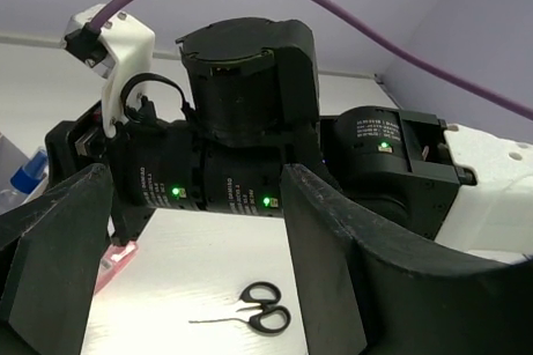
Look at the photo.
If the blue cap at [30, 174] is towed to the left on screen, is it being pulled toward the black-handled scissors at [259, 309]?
no
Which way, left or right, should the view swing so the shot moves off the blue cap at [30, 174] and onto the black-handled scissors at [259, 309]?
right
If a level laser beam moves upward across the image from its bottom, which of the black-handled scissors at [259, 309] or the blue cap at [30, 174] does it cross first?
the black-handled scissors
